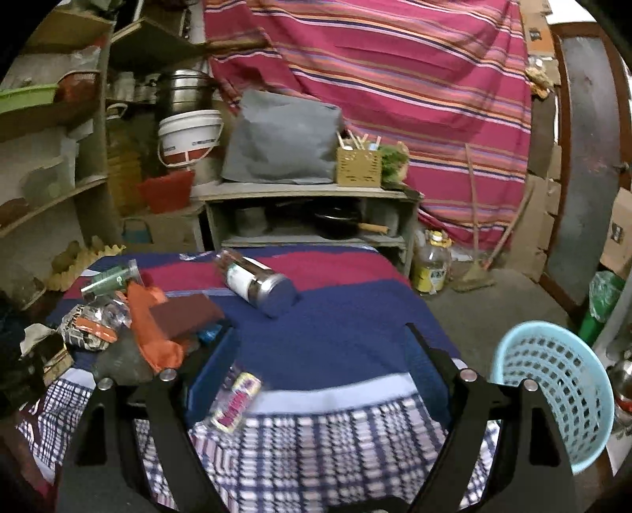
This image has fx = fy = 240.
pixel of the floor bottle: (432, 264)
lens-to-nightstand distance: Can't see any nightstand.
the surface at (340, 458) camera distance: 15 centimetres.
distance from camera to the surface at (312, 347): 27 centimetres.
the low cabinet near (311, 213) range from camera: 90 centimetres.
